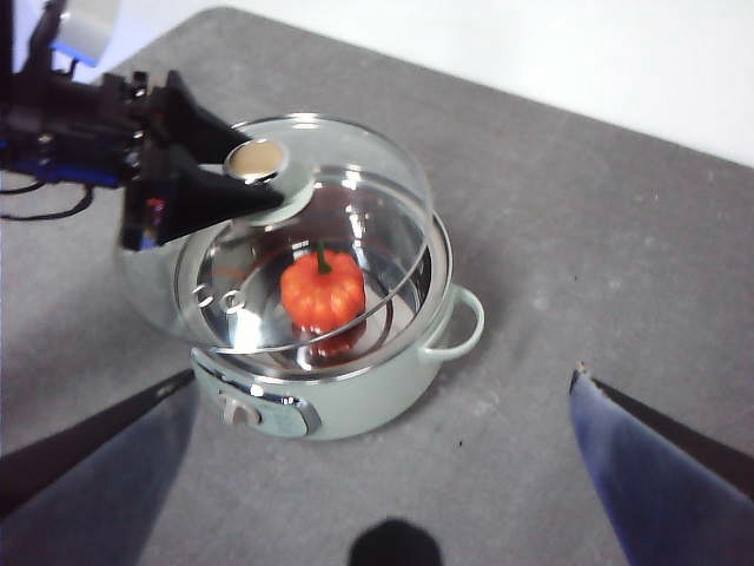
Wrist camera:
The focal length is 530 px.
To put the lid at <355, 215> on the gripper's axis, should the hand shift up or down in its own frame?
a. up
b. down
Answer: b
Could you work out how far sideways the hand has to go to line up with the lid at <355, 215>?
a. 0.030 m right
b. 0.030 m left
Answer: b
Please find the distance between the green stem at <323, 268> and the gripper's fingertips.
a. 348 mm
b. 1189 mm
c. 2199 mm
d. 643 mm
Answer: a
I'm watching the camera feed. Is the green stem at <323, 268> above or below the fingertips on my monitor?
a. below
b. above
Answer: b
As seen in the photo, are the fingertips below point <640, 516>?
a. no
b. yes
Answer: a
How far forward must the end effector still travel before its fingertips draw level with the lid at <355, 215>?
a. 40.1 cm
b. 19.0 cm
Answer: a
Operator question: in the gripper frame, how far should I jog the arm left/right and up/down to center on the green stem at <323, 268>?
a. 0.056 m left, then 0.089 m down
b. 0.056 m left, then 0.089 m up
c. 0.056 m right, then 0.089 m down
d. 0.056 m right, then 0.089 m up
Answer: a
